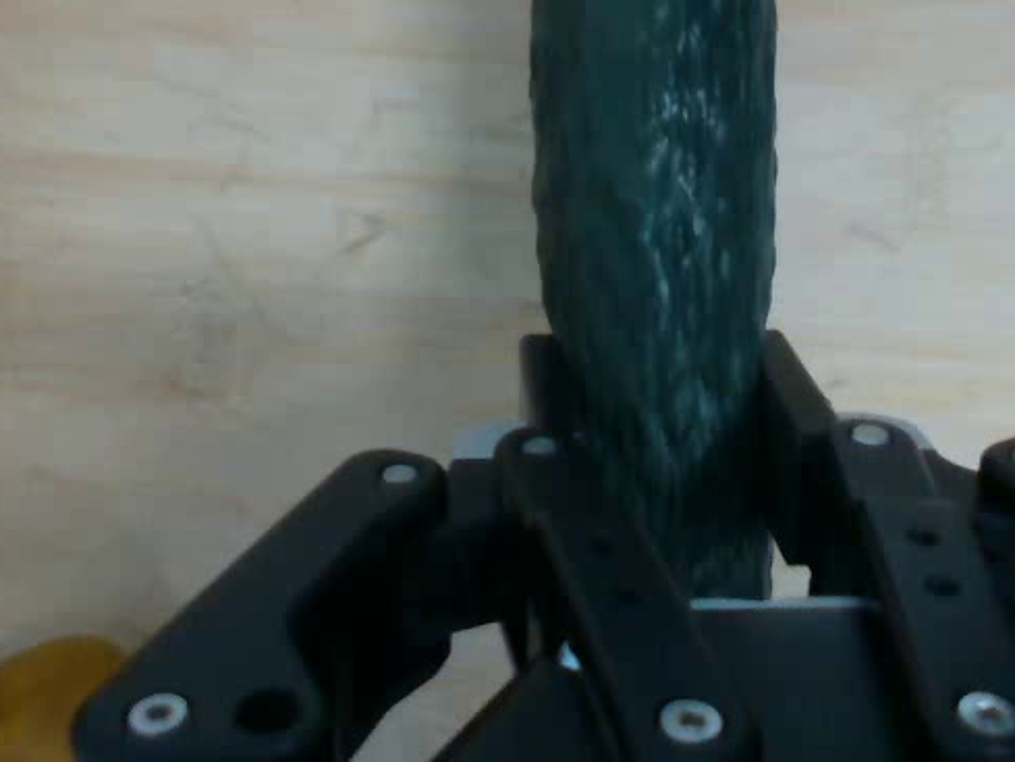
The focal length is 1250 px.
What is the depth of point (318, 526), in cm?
13.3
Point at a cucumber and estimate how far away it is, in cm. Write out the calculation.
Pixel: (661, 140)
Edges: (534, 177), (775, 182)
Apparent span = √((775 − 534)² + (182 − 177)²) = 241 px
True span ≈ 3.3 cm
Depth = focal length × true span ÷ apparent span = 1250 × 3.3 ÷ 241 = 17.1 cm
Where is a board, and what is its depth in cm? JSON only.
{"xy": [165, 181], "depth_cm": 23.9}
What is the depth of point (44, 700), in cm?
20.2
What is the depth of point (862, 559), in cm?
12.1
